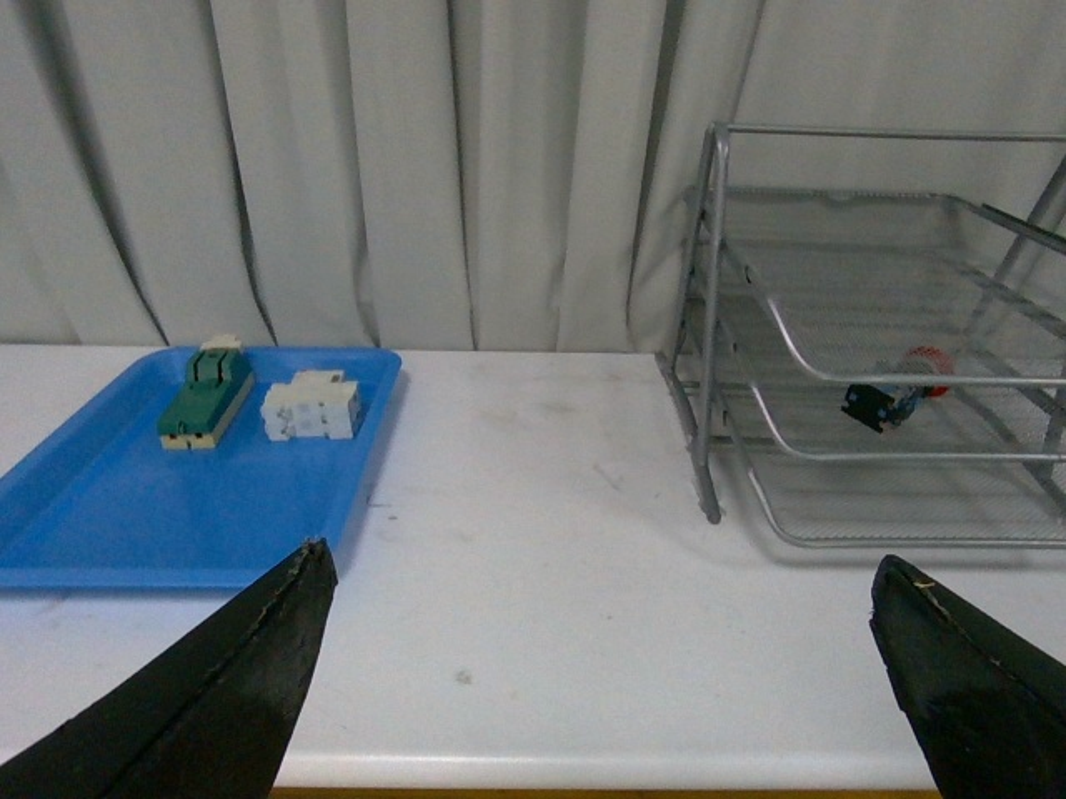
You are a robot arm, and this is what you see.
A grasp on the white component near (x=317, y=406) requires a jaw opening of about 81 mm.
From where the picture was taken, the blue tray near (x=105, y=508) is about 515 mm away.
